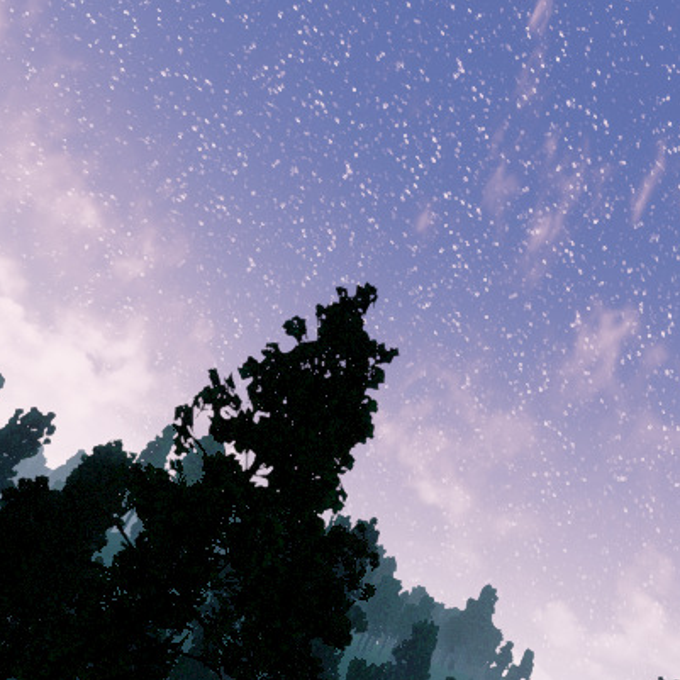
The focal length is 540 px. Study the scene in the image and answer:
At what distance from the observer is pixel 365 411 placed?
119 ft

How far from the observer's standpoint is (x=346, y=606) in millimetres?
32986

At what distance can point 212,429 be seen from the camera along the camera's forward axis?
29.4m

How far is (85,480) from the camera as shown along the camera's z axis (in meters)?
69.5

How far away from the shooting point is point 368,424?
32.0 m
